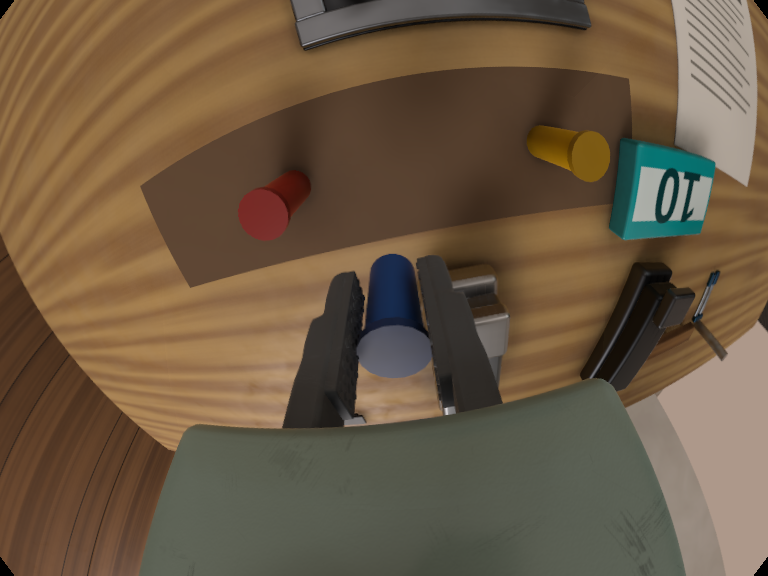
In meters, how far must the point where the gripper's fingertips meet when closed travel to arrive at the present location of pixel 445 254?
0.07

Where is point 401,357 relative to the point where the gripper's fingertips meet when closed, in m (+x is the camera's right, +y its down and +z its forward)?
(0.004, 0.037, -0.040)

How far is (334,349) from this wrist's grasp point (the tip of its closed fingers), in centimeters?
6.4

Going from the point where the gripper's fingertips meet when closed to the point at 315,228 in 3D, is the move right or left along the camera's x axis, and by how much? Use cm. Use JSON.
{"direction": "left", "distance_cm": 4.8}

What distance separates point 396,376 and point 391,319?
0.98 inches

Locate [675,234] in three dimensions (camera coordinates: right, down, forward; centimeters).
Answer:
(25.3, -4.6, 14.7)

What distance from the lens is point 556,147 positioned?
0.11 m

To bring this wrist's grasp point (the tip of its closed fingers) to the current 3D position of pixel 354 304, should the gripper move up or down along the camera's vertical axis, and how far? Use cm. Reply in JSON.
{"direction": "down", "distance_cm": 1.9}

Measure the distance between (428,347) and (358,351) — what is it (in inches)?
0.92

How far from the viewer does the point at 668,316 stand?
14.9cm

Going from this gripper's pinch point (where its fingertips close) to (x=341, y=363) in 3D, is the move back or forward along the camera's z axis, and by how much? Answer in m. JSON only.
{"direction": "back", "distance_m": 0.057}

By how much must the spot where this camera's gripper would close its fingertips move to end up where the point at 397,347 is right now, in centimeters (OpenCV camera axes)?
(0.2, 3.3, -4.3)

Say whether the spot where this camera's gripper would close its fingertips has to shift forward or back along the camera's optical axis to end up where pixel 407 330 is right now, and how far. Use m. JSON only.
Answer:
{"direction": "back", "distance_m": 0.047}

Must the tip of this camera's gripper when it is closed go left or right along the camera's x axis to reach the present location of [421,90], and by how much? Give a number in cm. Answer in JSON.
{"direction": "right", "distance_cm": 1.9}

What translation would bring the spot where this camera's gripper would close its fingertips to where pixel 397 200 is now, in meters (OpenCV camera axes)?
(0.006, -0.041, 0.035)

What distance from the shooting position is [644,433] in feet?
4.16

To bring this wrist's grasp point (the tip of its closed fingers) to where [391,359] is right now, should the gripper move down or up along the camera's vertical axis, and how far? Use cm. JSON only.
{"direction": "down", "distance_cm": 3.8}

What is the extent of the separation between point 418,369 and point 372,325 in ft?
0.08

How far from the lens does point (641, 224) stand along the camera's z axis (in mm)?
146

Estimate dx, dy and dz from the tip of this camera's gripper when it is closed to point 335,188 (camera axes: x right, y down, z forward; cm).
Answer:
(-3.2, -4.8, 3.1)
